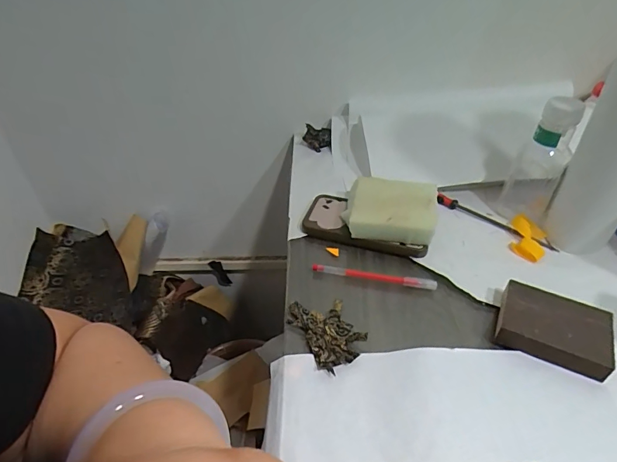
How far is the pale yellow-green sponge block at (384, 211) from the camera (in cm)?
52.7
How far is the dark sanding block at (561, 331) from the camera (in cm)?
40.8
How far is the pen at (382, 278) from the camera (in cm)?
47.7
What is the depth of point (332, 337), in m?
0.42
